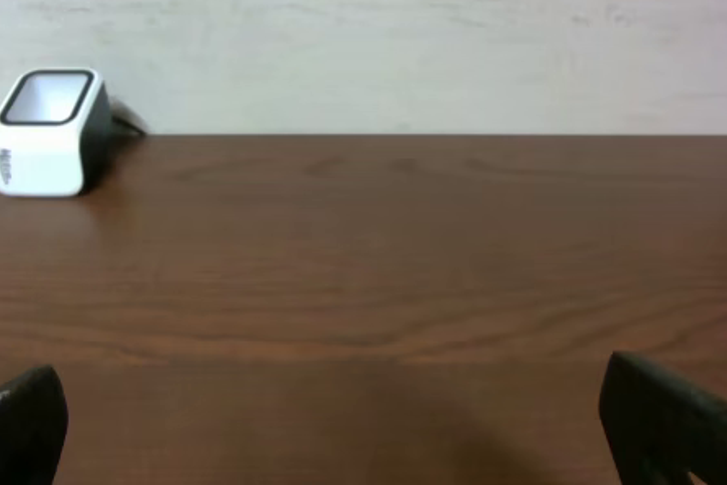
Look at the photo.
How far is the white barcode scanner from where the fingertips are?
About 17.6 in
